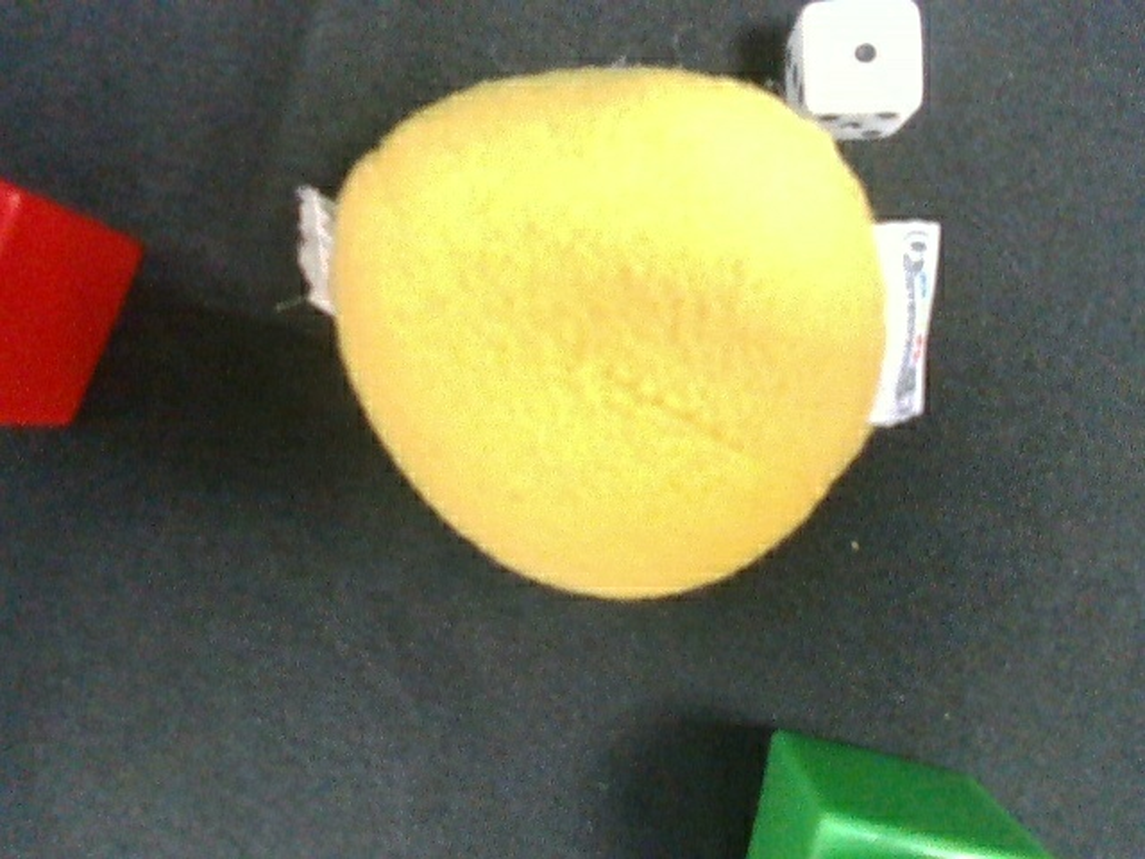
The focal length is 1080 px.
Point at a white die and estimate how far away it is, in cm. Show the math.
Position in the image: (852, 49)
Edges: (788, 69), (922, 69)
Apparent size = 922 − 788 = 134 px
Real size ≈ 1.9 cm
Depth = focal length × real size ÷ apparent size = 1080 × 1.9 ÷ 134 = 15.3 cm
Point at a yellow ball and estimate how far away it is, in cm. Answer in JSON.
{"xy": [610, 287], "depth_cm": 10.9}
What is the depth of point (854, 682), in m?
0.17
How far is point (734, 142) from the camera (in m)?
0.12
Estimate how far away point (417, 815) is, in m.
0.17
